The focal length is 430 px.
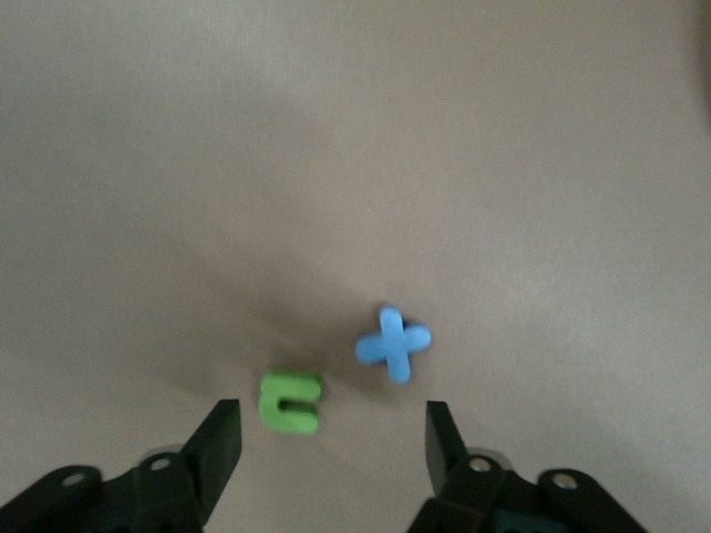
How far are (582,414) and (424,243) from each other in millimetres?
102

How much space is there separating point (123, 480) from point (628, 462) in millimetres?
197

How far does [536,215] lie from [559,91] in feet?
0.155

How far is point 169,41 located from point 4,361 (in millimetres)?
142

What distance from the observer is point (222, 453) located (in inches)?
5.38

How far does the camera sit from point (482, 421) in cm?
18.2

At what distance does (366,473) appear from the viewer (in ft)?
0.605

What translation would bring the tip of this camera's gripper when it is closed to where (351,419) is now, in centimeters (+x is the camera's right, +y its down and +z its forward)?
(0.7, 0.0, 1.6)

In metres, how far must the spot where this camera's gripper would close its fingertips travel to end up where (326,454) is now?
0.025

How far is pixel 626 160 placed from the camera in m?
0.166

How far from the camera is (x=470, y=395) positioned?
18.0 centimetres

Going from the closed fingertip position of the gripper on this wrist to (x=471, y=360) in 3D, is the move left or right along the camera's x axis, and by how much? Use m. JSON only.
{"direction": "right", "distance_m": 0.057}

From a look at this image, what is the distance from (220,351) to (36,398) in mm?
79

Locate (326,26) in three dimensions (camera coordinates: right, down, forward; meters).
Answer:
(-0.012, -0.089, 0.155)

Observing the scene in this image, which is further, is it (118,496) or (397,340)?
(397,340)

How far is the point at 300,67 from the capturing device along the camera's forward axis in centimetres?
15.7

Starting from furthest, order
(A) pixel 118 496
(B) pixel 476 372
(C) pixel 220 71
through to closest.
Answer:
(B) pixel 476 372 > (C) pixel 220 71 > (A) pixel 118 496

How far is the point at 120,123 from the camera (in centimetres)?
15.9

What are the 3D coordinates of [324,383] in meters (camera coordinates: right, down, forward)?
(-0.014, 0.046, 0.178)

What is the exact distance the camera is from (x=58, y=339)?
17.2 centimetres

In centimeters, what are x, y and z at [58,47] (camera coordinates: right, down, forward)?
(-10.9, -8.1, 15.4)

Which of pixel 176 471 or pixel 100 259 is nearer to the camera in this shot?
pixel 176 471

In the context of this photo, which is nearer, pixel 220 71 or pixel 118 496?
pixel 118 496

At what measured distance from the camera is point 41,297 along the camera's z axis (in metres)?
0.169

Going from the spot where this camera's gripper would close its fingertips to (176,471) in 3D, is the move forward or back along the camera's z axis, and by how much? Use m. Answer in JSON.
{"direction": "back", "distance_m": 0.056}

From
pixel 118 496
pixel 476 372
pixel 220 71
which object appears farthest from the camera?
pixel 476 372
